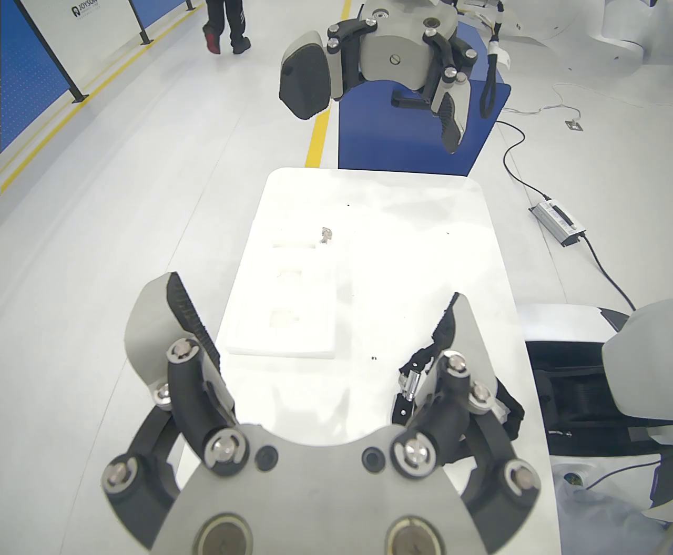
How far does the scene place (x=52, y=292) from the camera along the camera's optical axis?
1265 mm

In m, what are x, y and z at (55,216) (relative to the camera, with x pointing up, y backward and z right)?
(0.434, -1.536, -1.762)

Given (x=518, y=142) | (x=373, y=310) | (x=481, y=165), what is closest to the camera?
(x=373, y=310)

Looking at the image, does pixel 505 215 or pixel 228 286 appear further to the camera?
pixel 505 215

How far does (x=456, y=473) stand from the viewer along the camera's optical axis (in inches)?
14.60

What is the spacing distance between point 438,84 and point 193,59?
365.4cm

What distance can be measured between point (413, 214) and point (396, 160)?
0.739 feet

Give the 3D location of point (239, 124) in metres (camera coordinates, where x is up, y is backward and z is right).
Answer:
(1.229, -1.918, -0.645)

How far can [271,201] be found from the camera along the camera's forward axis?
26.64 inches

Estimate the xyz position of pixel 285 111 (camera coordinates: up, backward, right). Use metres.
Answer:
(1.376, -1.984, -0.294)

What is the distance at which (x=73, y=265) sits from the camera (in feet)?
4.407

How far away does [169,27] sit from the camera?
328.2 centimetres

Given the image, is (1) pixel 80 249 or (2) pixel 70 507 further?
(1) pixel 80 249

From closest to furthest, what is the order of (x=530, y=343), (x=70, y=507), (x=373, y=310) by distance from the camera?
1. (x=373, y=310)
2. (x=530, y=343)
3. (x=70, y=507)

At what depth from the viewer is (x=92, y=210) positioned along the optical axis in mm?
1539

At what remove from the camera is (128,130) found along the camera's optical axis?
6.467 feet

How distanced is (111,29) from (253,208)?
3342mm

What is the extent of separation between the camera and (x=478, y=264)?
22.00 inches

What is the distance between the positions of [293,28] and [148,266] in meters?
3.498

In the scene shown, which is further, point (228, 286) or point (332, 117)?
point (332, 117)

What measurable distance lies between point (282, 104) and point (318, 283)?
7.036 feet

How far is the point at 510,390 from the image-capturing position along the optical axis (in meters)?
0.425

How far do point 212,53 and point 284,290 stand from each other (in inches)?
139.70
